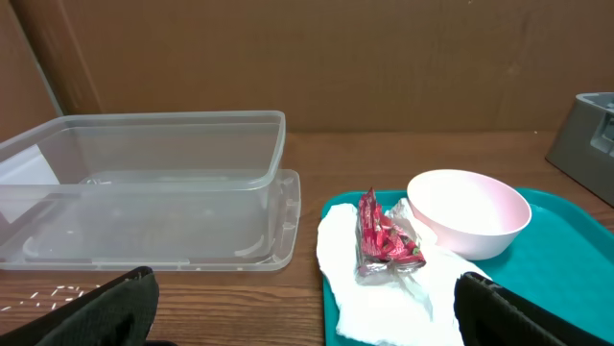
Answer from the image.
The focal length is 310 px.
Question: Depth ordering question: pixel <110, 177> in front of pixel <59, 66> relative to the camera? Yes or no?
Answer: Yes.

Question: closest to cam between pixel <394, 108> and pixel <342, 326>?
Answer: pixel <342, 326>

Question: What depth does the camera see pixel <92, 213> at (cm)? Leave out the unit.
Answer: 29.5

